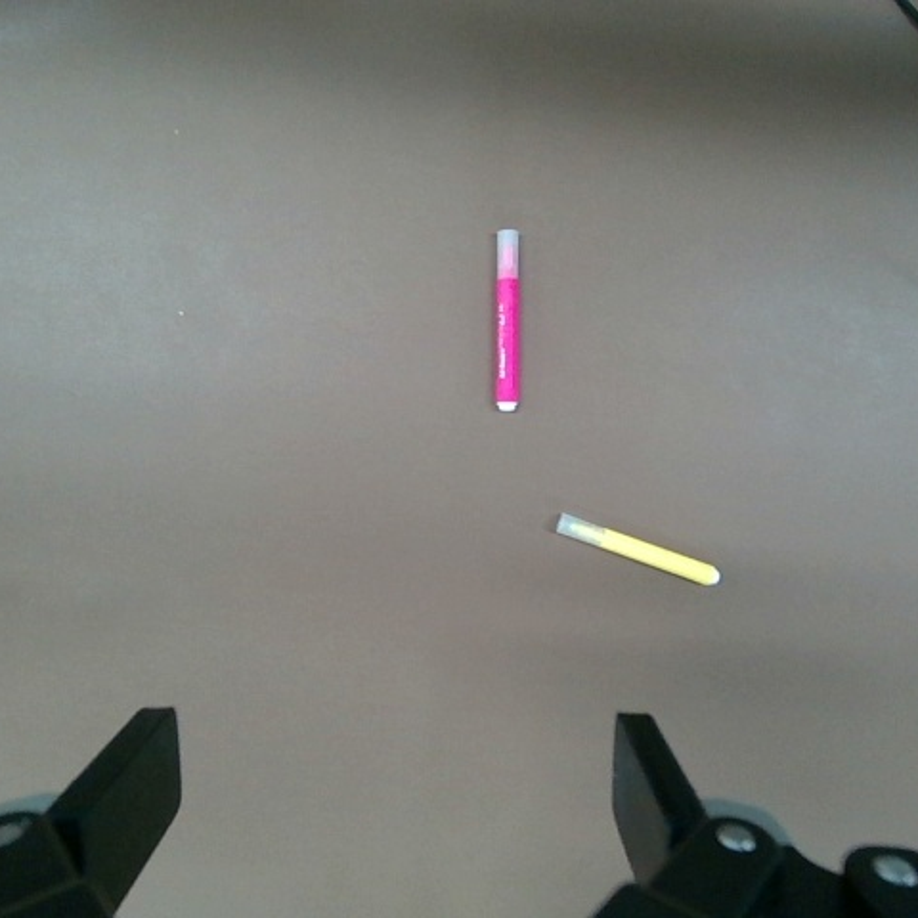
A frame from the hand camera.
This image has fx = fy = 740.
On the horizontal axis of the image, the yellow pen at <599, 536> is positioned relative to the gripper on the right.
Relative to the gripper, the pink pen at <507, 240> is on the right.
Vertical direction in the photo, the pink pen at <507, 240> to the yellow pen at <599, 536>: down.
